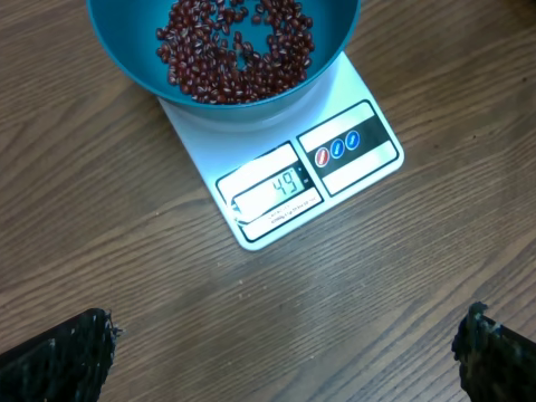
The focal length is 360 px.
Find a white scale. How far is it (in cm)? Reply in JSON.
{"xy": [306, 168], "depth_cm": 28.9}
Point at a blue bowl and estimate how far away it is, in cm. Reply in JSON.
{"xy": [221, 50], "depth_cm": 27.5}
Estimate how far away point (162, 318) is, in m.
0.283
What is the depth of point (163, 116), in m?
0.311
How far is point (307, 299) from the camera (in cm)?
28.9
